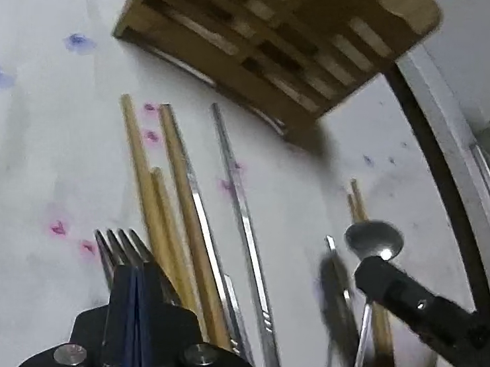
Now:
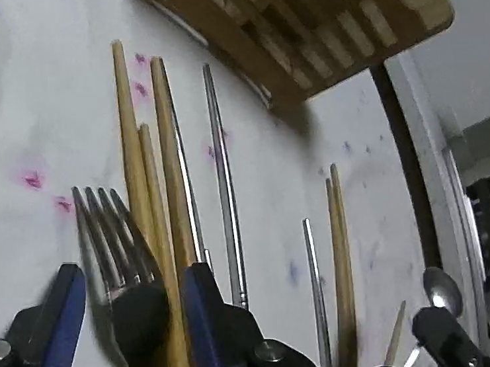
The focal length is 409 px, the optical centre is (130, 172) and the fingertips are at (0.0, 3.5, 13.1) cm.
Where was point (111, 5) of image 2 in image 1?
[117, 61]
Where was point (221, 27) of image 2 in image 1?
[224, 66]
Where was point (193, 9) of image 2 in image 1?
[194, 53]
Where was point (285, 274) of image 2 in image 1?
[310, 291]
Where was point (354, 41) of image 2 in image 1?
[350, 59]
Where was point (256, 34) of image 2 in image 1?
[257, 68]
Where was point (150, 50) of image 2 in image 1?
[158, 98]
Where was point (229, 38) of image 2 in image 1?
[233, 75]
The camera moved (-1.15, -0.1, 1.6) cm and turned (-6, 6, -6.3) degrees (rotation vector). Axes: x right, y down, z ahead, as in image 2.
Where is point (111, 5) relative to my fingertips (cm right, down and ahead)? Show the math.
In image 1: (117, 61)
Lens distortion: significant, but it mostly cancels in the depth
With the camera's turn undone = (117, 61) rotated by (6, -6, 6.3) degrees = (88, 9)
Parallax in x = 88 - 111 = -23 px
Pixels from centre = 88 - 130 = -42 px
Depth = (focal length · move right - pixels from centre · move ahead) / parallax = (409 · (-1.15) - (-42) · 1.6) / (-23) = (-470.35 - (-67.2)) / (-23) = -403.15 / (-23) = 17.5 cm
Right of the camera ≈ -0.9 cm
Down from the camera ≈ -7.6 cm
Offset = (right, down, depth) - fingertips = (-0.9, -7.6, 17.5) - (0.0, 3.5, 13.1) = (-0.9, -11.1, 4.4) cm
If I closed now, would that point be between the fingertips? no
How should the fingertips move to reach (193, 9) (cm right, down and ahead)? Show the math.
In image 1: (194, 53)
Lens distortion: significant, but it mostly cancels in the depth
With the camera's turn undone = (194, 53) rotated by (6, -6, 6.3) degrees = (168, 13)
Parallax in x = 168 - 193 = -25 px
Pixels from centre = 168 - 130 = 38 px
Depth = (focal length · move right - pixels from centre · move ahead) / parallax = (409 · (-1.15) - 38 · 1.6) / (-25) = (-470.35 - 60.8) / (-25) = -531.15 / (-25) = 21.2 cm
Right of the camera ≈ 3.5 cm
Down from the camera ≈ -9.0 cm
Offset = (right, down, depth) - fingertips = (3.5, -9.0, 21.2) - (0.0, 3.5, 13.1) = (3.5, -12.5, 8.1) cm
If I closed now, would that point be between the fingertips? no
